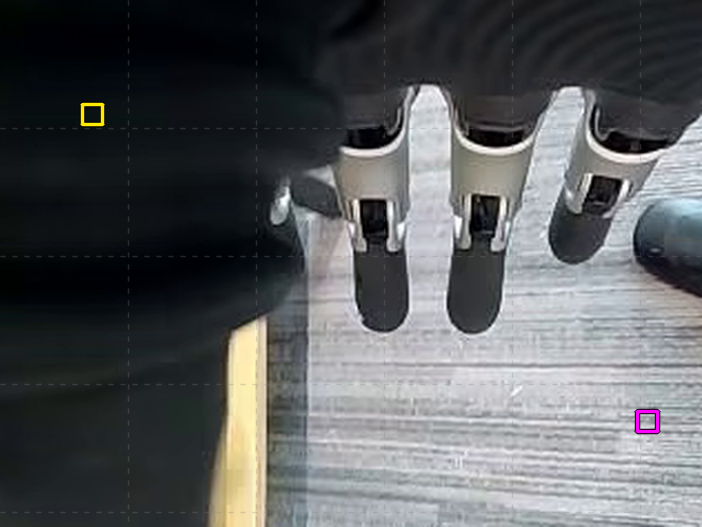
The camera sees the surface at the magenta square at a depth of 0.506 metres.
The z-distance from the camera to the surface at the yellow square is 0.046 metres.
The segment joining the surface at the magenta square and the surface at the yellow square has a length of 0.541 metres.
